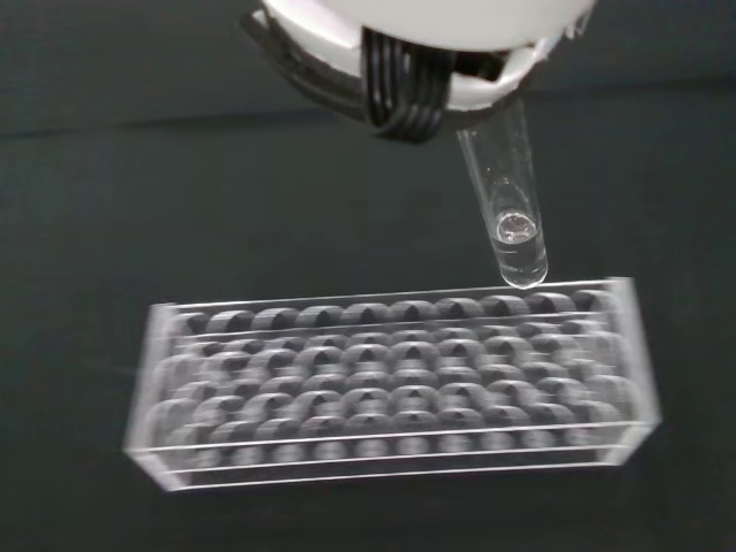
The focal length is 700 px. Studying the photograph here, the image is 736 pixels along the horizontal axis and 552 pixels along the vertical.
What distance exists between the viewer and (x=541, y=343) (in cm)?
43.6

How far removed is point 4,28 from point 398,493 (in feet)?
1.777

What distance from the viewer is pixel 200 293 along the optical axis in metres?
0.475

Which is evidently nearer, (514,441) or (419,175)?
(514,441)

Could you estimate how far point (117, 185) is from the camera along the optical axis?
52.9 cm

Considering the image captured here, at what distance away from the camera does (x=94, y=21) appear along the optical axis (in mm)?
630

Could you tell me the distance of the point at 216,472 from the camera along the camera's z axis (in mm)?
410

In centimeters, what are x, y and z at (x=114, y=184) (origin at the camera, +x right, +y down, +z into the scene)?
(-19.2, -7.0, 53.0)

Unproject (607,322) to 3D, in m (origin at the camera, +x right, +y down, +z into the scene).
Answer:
(0.142, 0.027, 0.423)

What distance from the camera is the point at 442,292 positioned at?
45.7cm

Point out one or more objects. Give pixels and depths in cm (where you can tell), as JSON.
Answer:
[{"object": "rack", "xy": [390, 380], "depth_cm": 43.1}, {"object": "test tube", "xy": [507, 207]}]

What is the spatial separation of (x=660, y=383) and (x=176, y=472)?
28.9 cm

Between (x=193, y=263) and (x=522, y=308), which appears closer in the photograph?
(x=522, y=308)

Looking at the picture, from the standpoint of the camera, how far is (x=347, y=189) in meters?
0.514

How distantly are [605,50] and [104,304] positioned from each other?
0.431 meters

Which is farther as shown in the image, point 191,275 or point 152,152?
point 152,152

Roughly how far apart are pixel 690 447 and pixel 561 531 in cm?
9.1

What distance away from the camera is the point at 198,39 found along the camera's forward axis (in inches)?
23.98
